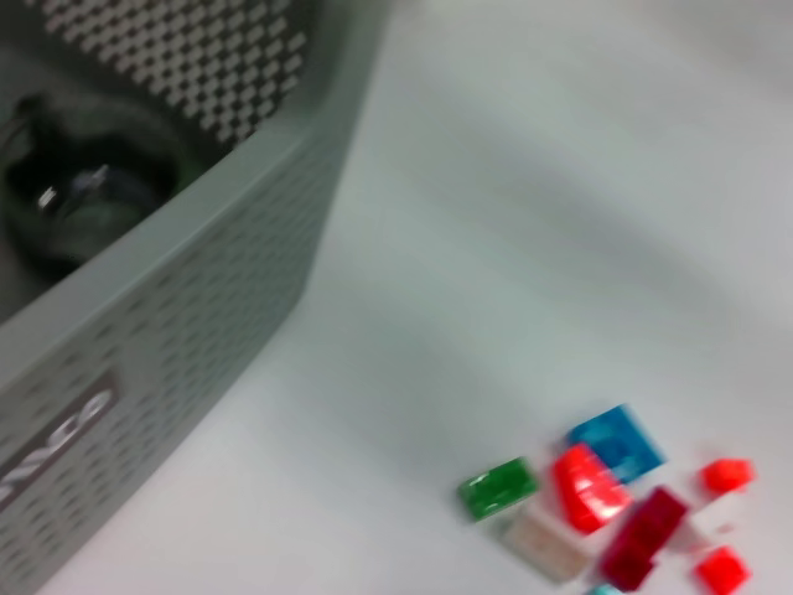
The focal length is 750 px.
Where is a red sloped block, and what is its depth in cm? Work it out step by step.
Location: (592, 496)
Endpoints: (564, 506), (609, 469)
Size in pixels = √((609 − 564)² + (506 − 469)²) = 58 px
Physical size ≈ 2.5 cm
Depth = focal length × physical size ÷ size in pixels = 750 × 2.5 ÷ 58 = 32.3 cm
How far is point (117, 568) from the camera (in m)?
0.266
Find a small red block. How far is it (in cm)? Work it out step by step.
Location: (725, 476)
Endpoints: (723, 459), (733, 490)
Size in pixels = √((733 − 723)² + (490 − 459)²) = 33 px
Physical size ≈ 1.4 cm
Depth = focal length × physical size ÷ size in pixels = 750 × 1.4 ÷ 33 = 31.8 cm
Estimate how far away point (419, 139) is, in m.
0.435
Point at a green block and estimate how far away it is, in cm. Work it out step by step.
Location: (488, 492)
Endpoints: (491, 471), (507, 506)
Size in pixels = √((507 − 491)² + (506 − 471)²) = 38 px
Physical size ≈ 1.5 cm
Depth = focal length × physical size ÷ size in pixels = 750 × 1.5 ÷ 38 = 29.6 cm
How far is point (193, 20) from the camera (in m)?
0.313
